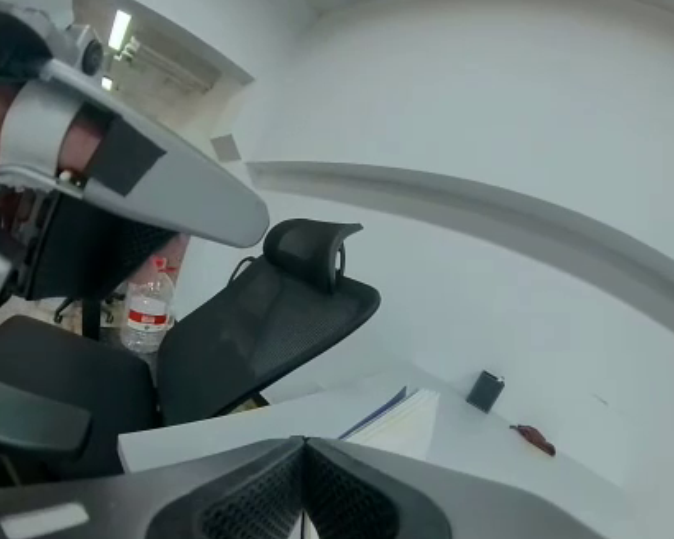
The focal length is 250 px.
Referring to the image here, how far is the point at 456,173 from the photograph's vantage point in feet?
6.814

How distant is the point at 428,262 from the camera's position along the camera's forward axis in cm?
227.5

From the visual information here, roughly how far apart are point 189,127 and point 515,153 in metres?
8.179

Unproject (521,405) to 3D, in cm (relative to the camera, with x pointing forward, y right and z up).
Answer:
(155.0, 145.4, -95.6)

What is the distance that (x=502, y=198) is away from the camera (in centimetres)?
192.8

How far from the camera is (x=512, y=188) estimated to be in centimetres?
180.2

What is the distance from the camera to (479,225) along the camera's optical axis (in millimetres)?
2113

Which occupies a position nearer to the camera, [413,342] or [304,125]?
[413,342]

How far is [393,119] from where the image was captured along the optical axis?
2.546 metres

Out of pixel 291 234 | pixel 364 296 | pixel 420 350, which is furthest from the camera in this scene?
pixel 420 350

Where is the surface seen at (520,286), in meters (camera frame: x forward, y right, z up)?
(1.814, 1.454, -0.083)

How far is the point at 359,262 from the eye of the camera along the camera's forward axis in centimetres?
266.1

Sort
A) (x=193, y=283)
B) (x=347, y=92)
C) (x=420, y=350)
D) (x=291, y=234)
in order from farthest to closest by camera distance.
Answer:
(x=193, y=283) > (x=347, y=92) > (x=420, y=350) > (x=291, y=234)

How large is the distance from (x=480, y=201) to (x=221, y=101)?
6654 millimetres

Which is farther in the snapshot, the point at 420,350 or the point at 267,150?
the point at 267,150

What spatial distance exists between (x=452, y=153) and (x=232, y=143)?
3.270 metres

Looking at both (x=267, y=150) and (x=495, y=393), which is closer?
(x=495, y=393)

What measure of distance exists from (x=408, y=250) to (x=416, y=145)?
3.296ft

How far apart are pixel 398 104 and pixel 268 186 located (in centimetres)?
219.7

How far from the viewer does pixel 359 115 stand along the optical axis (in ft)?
9.231

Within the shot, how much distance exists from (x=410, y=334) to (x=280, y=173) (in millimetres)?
3000

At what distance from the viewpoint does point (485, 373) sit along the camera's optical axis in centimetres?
157.1

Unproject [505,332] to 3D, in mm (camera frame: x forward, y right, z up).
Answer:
(1781, 1336, -443)
